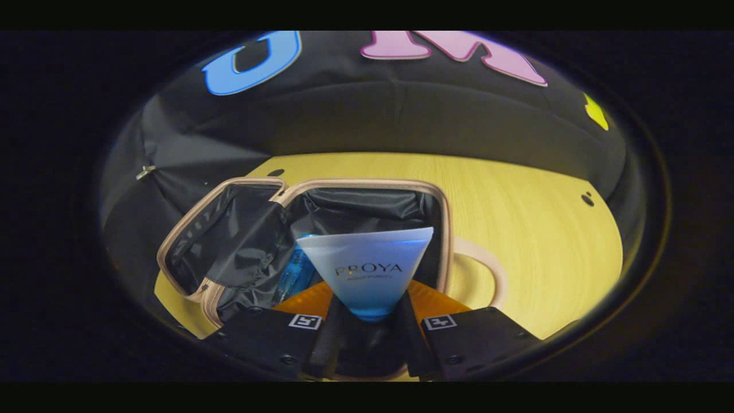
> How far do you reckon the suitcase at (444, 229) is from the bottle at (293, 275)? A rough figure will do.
I'd say 18 cm.
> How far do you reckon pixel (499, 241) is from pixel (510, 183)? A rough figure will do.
I'd say 19 cm.
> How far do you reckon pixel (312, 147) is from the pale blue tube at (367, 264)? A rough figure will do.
I'd say 48 cm.
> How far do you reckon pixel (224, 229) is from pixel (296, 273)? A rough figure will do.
I'd say 17 cm.
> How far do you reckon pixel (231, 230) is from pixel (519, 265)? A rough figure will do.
I'd say 44 cm.
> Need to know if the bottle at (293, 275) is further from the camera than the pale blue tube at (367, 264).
yes
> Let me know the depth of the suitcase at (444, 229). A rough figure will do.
I'd estimate 17 cm.
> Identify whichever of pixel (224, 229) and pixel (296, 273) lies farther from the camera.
The farther one is pixel (224, 229).
